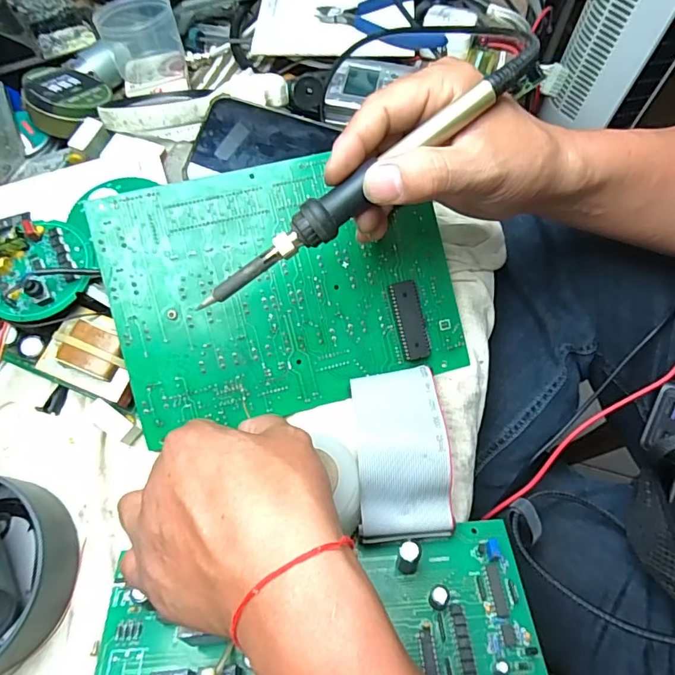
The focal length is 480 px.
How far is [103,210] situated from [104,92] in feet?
0.593

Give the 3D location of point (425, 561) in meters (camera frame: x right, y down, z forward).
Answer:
(0.051, 0.129, 0.276)

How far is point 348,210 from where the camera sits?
240 mm

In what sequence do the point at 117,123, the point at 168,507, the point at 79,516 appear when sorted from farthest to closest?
the point at 117,123
the point at 79,516
the point at 168,507

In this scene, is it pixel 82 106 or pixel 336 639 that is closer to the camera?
pixel 336 639

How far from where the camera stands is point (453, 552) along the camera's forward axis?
27.8 centimetres

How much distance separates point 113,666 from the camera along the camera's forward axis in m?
0.245

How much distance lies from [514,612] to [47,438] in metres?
0.302

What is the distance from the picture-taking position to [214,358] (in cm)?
30.4

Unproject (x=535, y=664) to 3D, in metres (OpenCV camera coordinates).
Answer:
(0.100, 0.166, 0.243)

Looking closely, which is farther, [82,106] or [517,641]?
[82,106]

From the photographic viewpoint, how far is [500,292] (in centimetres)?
39.4

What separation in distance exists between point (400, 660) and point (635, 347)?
323 millimetres

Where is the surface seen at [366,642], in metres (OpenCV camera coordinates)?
(0.010, 0.105, 0.164)

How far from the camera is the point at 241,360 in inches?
12.08

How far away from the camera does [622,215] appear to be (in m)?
0.300

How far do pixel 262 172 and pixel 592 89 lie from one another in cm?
60.5

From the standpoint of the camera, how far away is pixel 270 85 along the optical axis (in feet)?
1.197

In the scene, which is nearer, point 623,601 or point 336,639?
point 336,639

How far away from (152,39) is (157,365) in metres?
0.317

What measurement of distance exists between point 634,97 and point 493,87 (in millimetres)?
551

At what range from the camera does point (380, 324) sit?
0.320 m

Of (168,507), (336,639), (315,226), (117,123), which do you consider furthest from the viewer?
(117,123)
